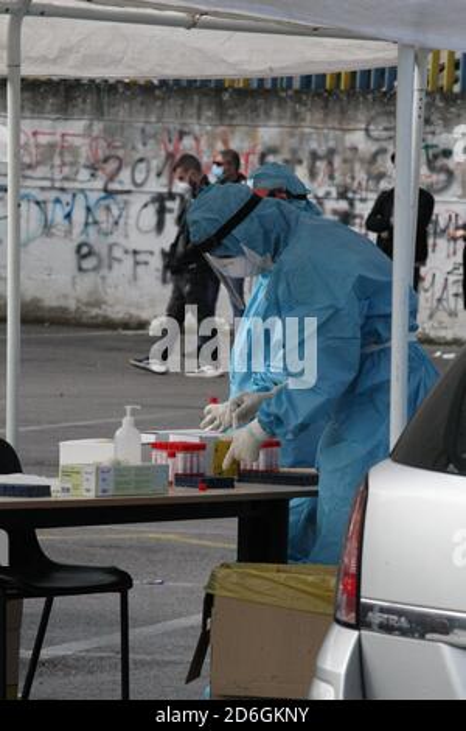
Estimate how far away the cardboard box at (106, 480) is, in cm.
1216.9
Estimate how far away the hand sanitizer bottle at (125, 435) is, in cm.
1272.8
